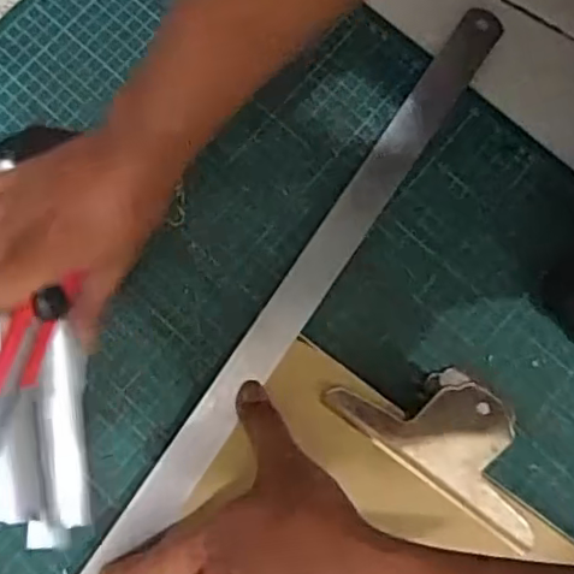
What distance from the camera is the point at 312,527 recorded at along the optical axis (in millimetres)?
345

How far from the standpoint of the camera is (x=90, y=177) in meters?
0.35

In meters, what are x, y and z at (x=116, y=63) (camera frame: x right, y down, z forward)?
(-0.118, -0.156, 0.440)

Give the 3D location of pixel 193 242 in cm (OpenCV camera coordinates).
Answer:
(-6.3, -3.1, 44.5)

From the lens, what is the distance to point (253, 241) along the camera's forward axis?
0.45m

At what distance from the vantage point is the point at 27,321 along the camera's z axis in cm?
37.0

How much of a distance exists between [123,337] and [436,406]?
193 mm

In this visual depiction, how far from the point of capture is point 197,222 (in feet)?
1.47

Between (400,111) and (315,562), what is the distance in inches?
11.36

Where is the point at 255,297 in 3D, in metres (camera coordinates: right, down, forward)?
(-0.022, 0.005, 0.446)

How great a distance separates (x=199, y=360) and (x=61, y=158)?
15.8cm

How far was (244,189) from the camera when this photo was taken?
17.91 inches

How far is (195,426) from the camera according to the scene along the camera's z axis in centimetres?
43.4

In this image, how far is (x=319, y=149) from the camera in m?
0.47

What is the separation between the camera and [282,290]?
45.0 cm

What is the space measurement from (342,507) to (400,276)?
0.543 ft
